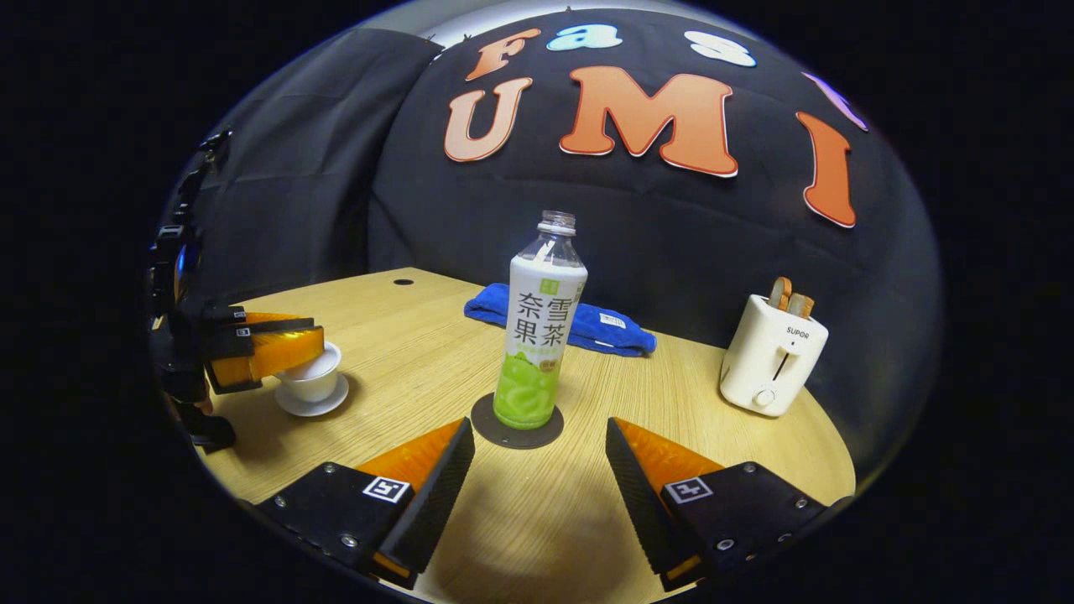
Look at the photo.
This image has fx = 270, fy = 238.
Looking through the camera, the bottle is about 0.177 metres away.
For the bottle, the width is 0.048 metres.
